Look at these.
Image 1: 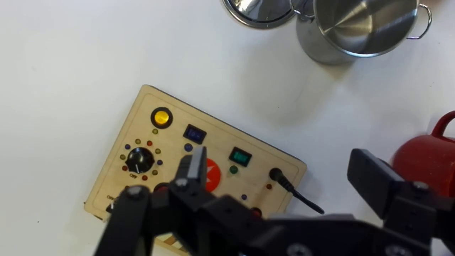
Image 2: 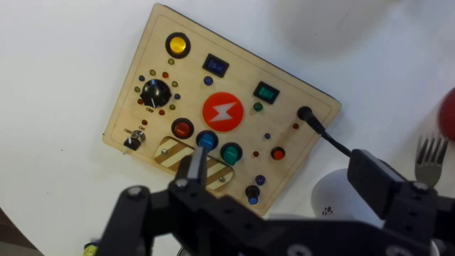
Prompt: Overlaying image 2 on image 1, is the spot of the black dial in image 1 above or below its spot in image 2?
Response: Below.

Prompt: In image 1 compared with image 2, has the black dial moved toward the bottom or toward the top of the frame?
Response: Toward the bottom.

